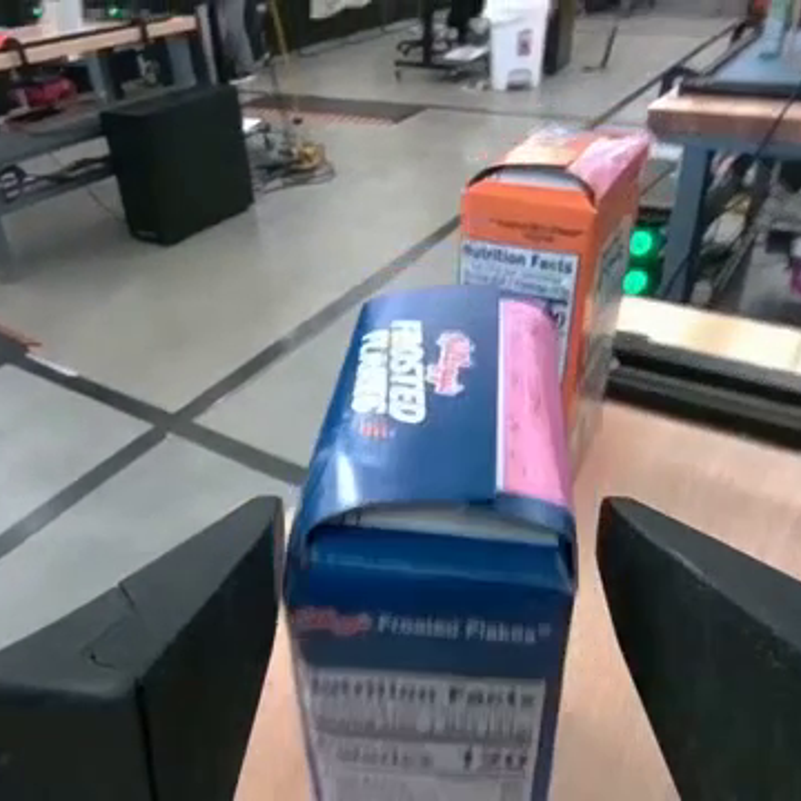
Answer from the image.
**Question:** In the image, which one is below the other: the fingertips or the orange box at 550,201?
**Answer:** the fingertips

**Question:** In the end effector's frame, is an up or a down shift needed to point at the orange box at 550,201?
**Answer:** up

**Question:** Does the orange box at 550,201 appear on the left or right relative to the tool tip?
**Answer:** right

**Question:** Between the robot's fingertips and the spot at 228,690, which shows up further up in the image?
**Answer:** the robot's fingertips

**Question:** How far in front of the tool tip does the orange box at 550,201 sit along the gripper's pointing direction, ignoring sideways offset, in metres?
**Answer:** 0.110

